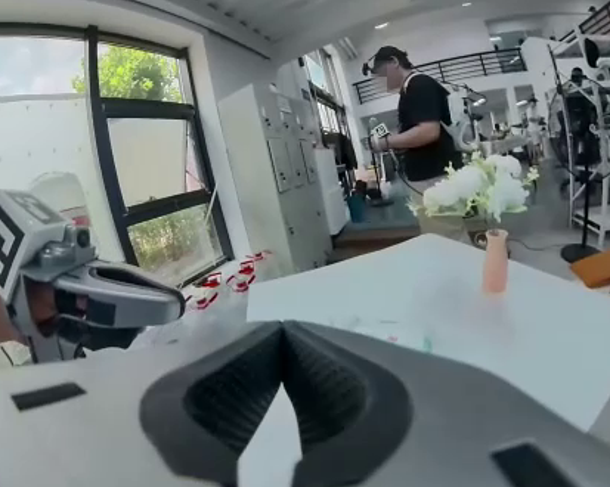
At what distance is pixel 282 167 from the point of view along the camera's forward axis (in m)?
1.751

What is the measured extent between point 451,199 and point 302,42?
296.3 centimetres

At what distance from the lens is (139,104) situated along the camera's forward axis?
1252 mm

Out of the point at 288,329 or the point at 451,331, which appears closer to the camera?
the point at 288,329

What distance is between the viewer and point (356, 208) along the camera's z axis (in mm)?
3173

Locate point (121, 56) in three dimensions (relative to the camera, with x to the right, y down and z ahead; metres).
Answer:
(-1.471, -1.477, 1.051)

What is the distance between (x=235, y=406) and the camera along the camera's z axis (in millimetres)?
77

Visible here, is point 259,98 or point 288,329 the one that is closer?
point 288,329

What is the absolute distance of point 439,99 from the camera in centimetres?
96.1

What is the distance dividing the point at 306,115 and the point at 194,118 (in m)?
1.187

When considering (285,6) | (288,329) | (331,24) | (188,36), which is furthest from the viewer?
(331,24)

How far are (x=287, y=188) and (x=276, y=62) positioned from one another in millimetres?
1990

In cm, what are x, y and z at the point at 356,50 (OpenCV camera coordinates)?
(169.8, -559.7, 509.1)

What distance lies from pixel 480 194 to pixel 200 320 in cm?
135.8

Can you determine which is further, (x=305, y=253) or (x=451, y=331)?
(x=305, y=253)

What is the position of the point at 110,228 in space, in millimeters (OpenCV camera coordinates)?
(-1327, -63, 1195)

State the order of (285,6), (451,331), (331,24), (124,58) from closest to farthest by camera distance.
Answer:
1. (451,331)
2. (124,58)
3. (285,6)
4. (331,24)

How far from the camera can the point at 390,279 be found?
0.612 m

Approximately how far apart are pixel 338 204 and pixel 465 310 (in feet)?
8.017

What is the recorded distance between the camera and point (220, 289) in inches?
52.27

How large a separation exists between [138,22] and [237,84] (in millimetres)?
1102

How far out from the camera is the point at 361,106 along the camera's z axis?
5819 millimetres

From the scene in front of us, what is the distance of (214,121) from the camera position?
5.545 ft
